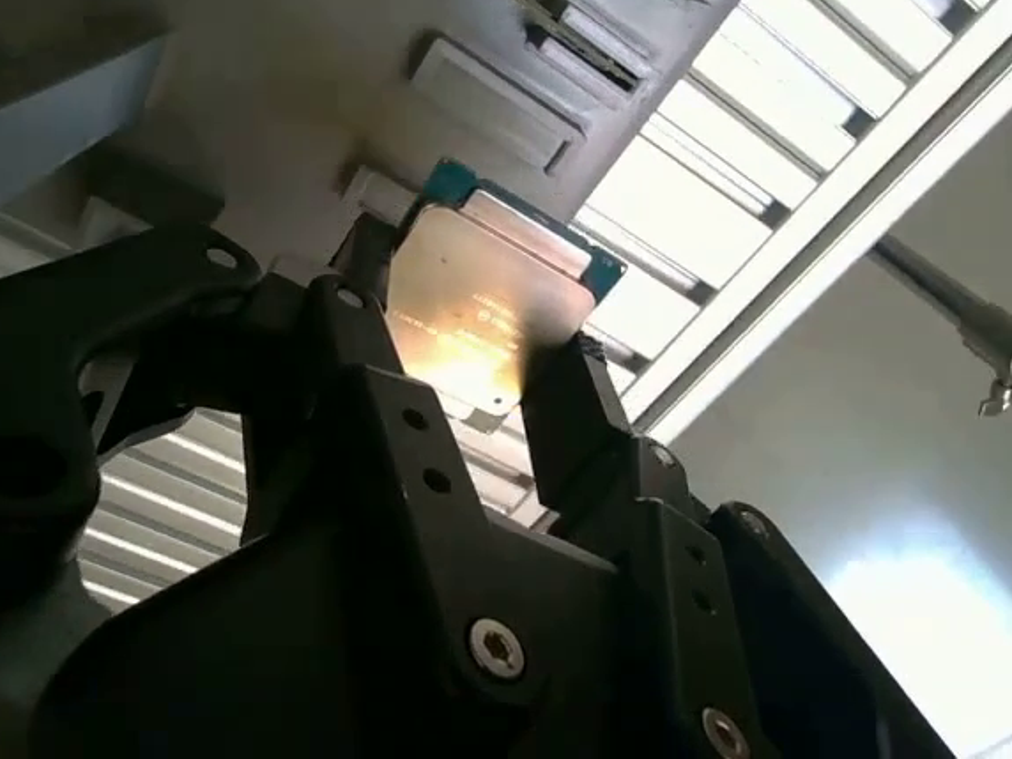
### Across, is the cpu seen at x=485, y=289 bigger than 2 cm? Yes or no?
yes

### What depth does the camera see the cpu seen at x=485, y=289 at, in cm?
13.7 cm

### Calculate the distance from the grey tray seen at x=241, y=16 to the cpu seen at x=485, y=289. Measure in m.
0.139 m

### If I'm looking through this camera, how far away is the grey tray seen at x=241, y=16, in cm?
21.6 cm

